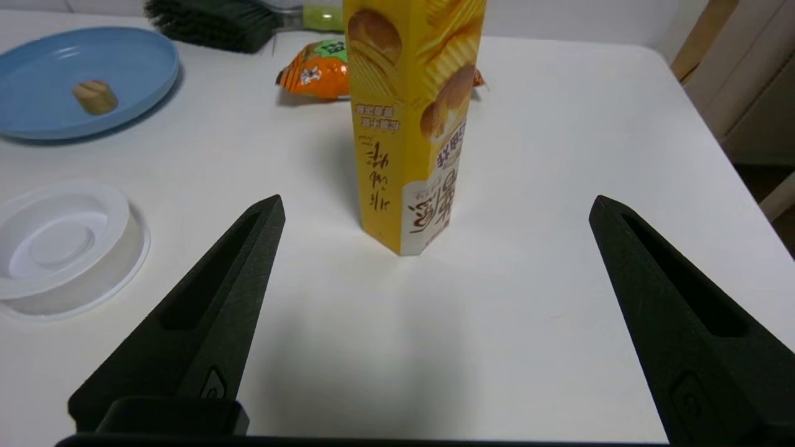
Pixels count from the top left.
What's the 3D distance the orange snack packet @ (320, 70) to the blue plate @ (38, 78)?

0.323 m.

